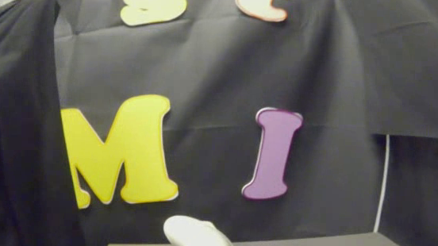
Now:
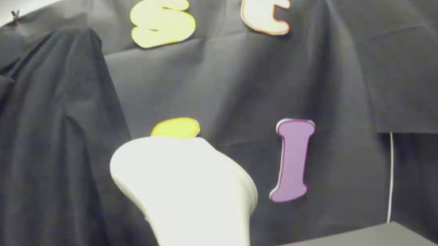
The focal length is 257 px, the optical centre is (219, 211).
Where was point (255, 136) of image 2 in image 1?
[232, 122]
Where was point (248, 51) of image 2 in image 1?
[237, 34]
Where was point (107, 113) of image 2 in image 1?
[36, 71]
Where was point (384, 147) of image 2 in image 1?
[378, 150]
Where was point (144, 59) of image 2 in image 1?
[127, 36]
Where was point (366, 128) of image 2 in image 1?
[360, 128]
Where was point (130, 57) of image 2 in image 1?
[115, 33]
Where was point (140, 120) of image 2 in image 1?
[111, 93]
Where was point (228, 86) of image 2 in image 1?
[209, 68]
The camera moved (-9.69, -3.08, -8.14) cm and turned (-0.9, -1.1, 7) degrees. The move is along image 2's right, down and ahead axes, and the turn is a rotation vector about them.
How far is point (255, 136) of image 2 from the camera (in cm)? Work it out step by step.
In image 1: (232, 122)
Lens distortion: too large to triangulate
Estimated depth: about 73.9 cm
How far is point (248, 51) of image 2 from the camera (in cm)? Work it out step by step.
In image 1: (237, 34)
Lens distortion: too large to triangulate
Estimated depth: about 62.8 cm
